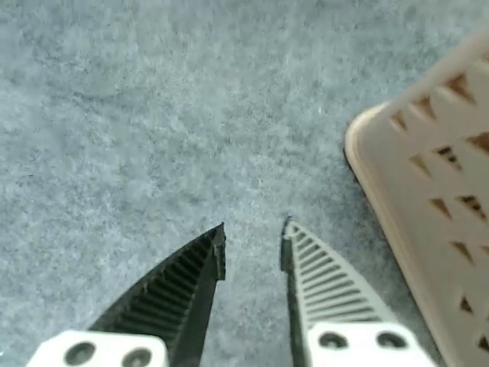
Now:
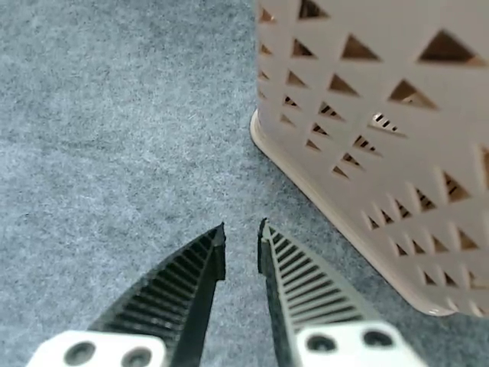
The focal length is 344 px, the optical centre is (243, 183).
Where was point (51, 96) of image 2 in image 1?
[65, 33]
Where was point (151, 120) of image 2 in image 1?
[184, 80]
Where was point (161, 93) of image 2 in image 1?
[197, 47]
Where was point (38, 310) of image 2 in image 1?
[40, 283]
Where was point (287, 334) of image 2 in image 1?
on the gripper
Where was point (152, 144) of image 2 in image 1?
[182, 109]
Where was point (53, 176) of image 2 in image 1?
[63, 133]
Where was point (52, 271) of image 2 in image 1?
[57, 243]
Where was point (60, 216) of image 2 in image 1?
[69, 182]
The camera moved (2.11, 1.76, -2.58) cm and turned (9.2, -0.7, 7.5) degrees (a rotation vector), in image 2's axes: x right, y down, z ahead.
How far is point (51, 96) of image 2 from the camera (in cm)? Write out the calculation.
Match in image 1: (65, 33)
Lens distortion: small
Without the rotation = (65, 33) rotated by (-9.2, 0.7, -7.5) degrees = (65, 118)
Disparity in y = 118 − 96 = 22 px
Pixels from centre = 118 − 183 = -65 px
Depth = (focal length × move down − pixels from centre × move ahead) ÷ disparity = (344 × 1.76 − (-65) × (-2.58)) ÷ 22 = (605.44 − 167.7) ÷ 22 = 437.74 ÷ 22 = 19.9 cm
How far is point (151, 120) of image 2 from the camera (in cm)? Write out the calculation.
Match in image 1: (184, 80)
Lens distortion: small
Without the rotation = (184, 80) rotated by (-9.2, 0.7, -7.5) degrees = (181, 146)
Disparity in x = 181 − 151 = 30 px
Pixels from centre = 181 − 243 = -62 px
Depth = (focal length × move right − pixels from centre × move ahead) ÷ disparity = (344 × 2.11 − (-62) × (-2.58)) ÷ 30 = (725.84 − 159.96) ÷ 30 = 565.88 ÷ 30 = 18.9 cm
